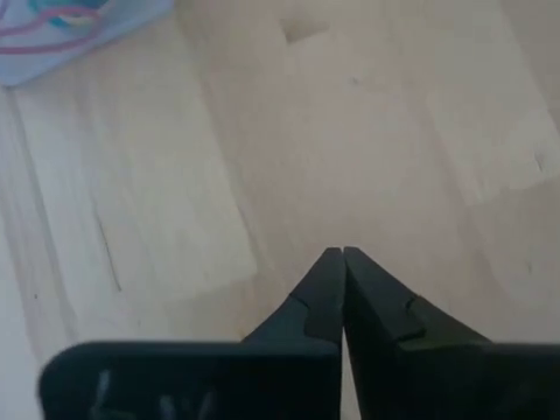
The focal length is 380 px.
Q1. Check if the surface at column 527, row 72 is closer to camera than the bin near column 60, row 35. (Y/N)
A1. Y

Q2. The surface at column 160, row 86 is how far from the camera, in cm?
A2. 18.7 centimetres

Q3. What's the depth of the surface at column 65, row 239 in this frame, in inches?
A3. 7.5 inches

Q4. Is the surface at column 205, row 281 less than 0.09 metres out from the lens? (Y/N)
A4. N

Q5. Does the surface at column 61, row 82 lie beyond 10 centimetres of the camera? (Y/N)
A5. Y

